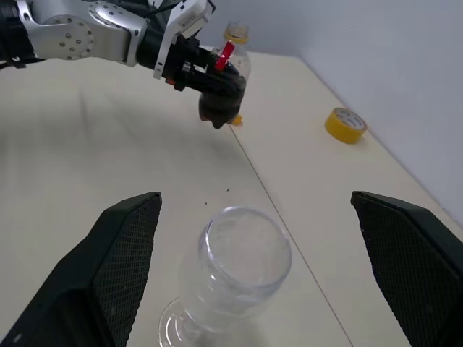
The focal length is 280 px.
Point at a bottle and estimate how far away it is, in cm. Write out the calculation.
Location: (218, 108)
Edges: (214, 127), (240, 22)
Span in pixels = √((240 - 214)² + (127 - 22)²) = 108 px
Physical span ≈ 15.2 cm
Distance = focal length · physical span / span in pixels = 280 · 15.2 / 108 = 39.4 cm
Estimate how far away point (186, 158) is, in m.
0.46
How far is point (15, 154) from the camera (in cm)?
36.8
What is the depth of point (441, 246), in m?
0.06
